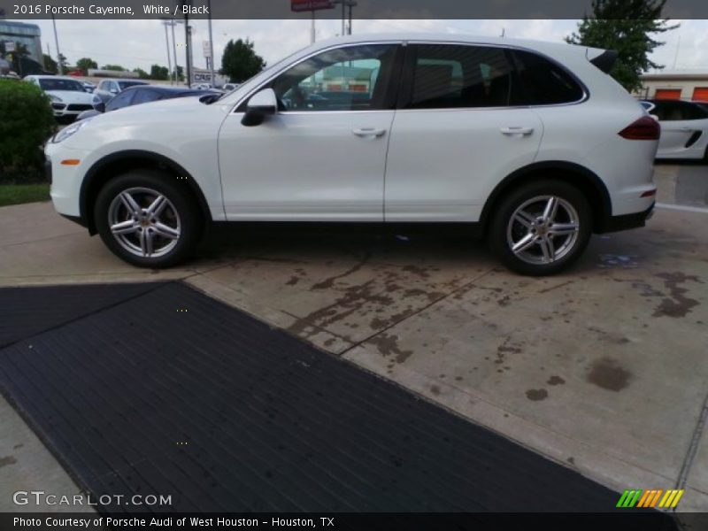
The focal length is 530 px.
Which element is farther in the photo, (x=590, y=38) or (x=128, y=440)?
(x=590, y=38)

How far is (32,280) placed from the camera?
13.7 feet

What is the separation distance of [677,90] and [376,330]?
171 feet

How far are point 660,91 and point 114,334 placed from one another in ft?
175

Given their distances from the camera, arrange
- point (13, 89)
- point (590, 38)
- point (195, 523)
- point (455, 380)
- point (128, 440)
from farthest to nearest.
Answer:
point (590, 38)
point (13, 89)
point (455, 380)
point (128, 440)
point (195, 523)

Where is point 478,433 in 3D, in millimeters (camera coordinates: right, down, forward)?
(575, 775, 2467)

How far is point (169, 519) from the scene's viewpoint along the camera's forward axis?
2020mm

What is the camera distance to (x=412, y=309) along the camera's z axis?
369 cm

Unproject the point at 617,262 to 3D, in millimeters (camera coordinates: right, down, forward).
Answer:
(2297, -27, 4656)

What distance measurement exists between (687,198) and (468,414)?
6747 mm

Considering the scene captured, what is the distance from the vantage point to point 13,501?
2113 millimetres

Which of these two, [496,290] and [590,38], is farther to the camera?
[590,38]

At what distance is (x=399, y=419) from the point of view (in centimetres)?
256

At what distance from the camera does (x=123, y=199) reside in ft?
13.6

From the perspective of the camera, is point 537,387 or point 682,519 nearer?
point 682,519

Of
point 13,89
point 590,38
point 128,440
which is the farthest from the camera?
point 590,38

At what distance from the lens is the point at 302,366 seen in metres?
2.99

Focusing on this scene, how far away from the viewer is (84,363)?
303 centimetres

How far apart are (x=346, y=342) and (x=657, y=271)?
2.88 metres

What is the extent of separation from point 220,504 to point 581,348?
221 centimetres

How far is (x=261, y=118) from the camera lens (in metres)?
3.85

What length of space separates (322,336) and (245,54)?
59874 millimetres

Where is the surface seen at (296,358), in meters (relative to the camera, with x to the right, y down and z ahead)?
(-0.33, 0.54, 3.06)
